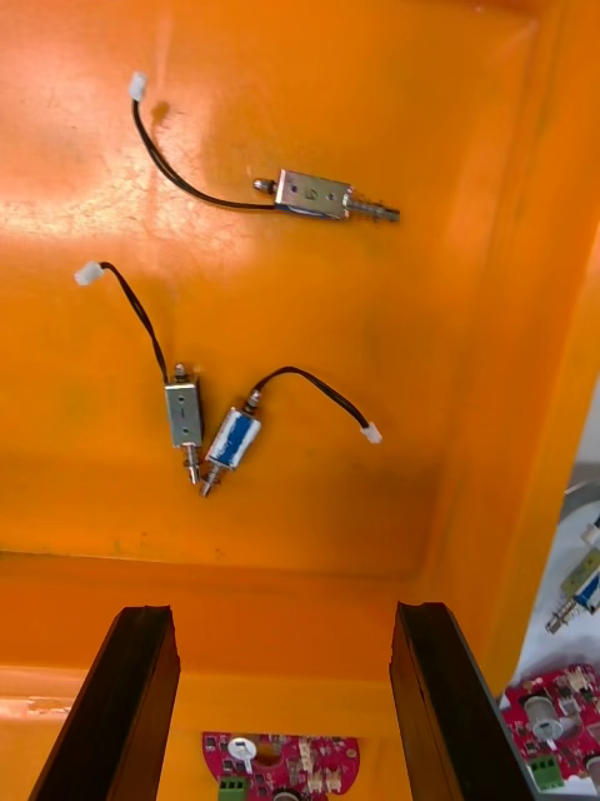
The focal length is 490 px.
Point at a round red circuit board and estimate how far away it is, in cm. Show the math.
Position in the image: (281, 762)
Edge pixels: (207, 765), (359, 770)
Apparent size = √((359 − 207)² + (770 − 765)²) = 152 px
Real size ≈ 9.0 cm
Depth = focal length × real size ÷ apparent size = 490 × 9.0 ÷ 152 = 29.0 cm
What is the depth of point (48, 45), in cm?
19.2
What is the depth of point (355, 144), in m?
0.208
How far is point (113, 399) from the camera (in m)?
0.231
